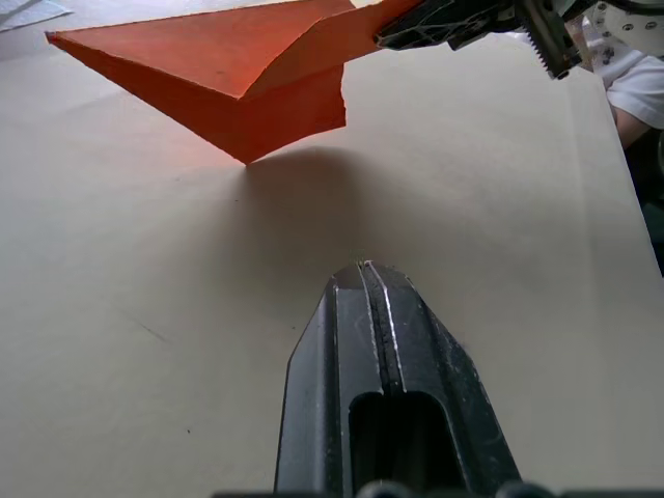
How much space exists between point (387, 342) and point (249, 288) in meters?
0.106

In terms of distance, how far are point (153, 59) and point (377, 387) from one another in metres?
0.131

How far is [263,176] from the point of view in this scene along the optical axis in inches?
8.57

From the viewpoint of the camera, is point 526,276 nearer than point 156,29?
No

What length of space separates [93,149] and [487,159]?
0.255m

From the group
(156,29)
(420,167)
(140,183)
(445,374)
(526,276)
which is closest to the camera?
(445,374)

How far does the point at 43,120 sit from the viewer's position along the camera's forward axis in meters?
0.200

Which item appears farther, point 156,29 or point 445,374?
point 156,29

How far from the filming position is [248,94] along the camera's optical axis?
0.150 metres

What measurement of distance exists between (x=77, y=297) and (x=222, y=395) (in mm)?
61

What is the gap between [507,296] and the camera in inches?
7.93

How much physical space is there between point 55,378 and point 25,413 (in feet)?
0.037

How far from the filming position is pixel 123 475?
0.349 ft

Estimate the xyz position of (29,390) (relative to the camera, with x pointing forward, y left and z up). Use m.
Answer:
(0.114, 0.086, -0.041)

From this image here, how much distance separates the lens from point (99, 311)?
0.137 m

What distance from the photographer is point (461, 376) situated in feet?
0.209

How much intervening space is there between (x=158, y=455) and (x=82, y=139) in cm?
15.9

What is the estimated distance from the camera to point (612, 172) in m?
0.352

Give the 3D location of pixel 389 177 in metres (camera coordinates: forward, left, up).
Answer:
(0.250, -0.035, 0.043)

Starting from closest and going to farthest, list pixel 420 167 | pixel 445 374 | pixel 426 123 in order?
pixel 445 374
pixel 420 167
pixel 426 123

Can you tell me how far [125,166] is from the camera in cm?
19.3

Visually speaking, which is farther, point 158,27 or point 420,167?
point 420,167

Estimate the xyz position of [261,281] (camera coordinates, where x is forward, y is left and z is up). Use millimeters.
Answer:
(168, 29, -14)
